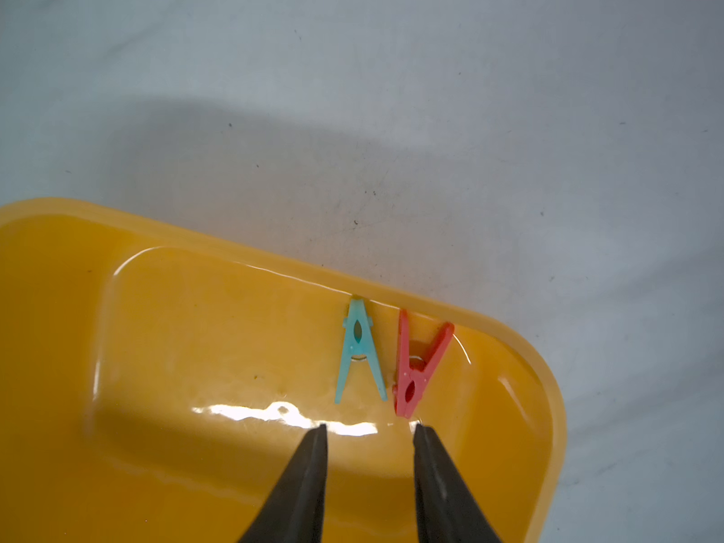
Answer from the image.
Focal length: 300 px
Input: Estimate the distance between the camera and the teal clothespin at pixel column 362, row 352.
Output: 171mm
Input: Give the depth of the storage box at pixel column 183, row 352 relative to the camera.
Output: 177mm
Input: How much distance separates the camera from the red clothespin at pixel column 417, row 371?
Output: 165mm
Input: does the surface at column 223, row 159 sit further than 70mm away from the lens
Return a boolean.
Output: true
